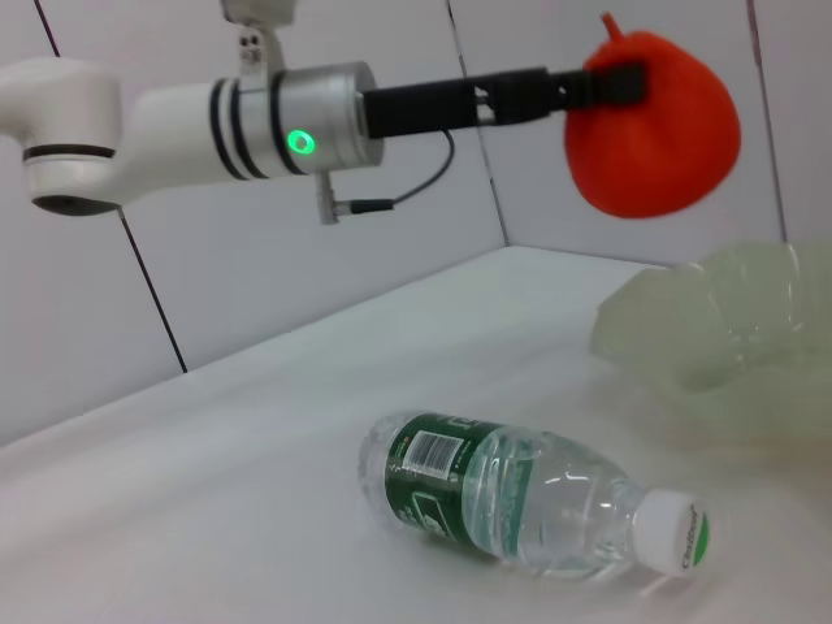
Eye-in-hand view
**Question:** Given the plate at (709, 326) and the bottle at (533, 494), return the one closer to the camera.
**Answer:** The bottle, I think.

